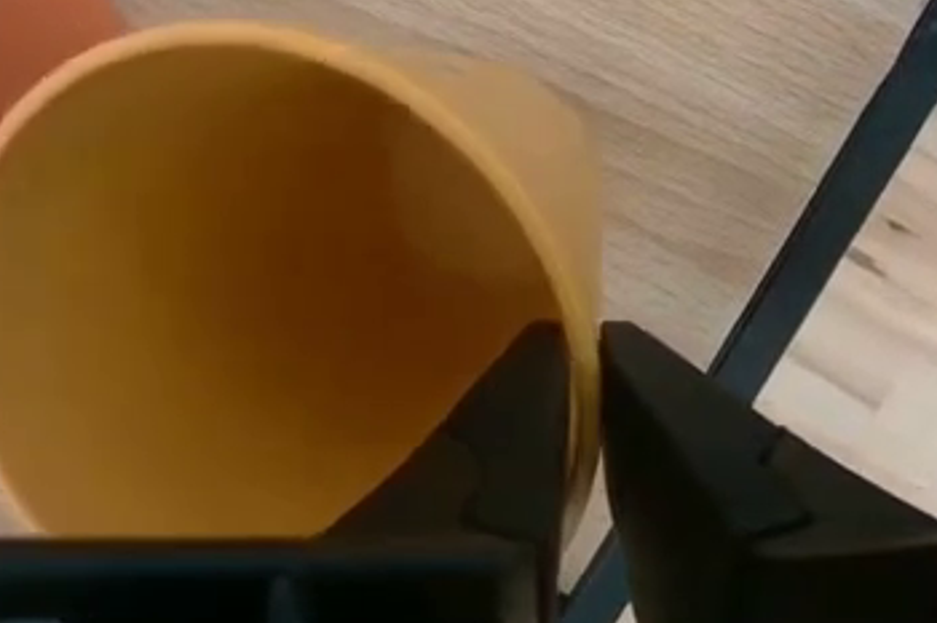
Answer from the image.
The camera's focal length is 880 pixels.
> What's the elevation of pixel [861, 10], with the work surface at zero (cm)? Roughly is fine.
0 cm.
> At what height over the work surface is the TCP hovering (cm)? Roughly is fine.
14 cm.
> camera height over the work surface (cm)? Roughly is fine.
25 cm.
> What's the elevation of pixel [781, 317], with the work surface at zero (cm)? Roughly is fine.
5 cm.
